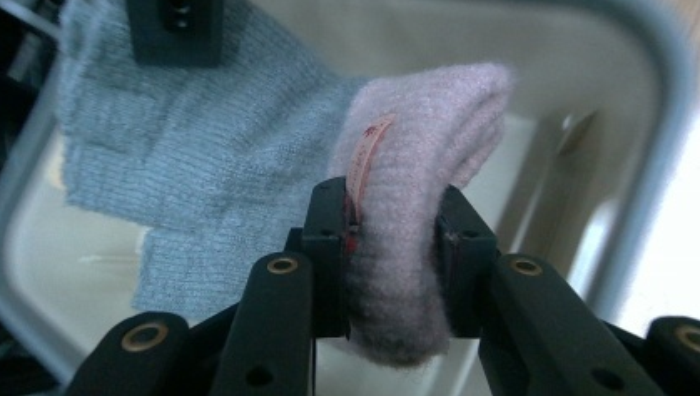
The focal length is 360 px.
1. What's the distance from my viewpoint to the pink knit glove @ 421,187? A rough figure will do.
It's roughly 9 cm from the lens.
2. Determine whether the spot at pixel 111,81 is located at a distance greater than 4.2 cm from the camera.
Yes.
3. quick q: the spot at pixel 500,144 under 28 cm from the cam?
Yes.
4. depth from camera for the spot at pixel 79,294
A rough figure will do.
Roughly 20 cm.
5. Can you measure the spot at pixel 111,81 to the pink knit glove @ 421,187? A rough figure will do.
Close to 9 cm.
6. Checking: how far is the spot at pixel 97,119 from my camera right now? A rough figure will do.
Somewhere near 11 cm.
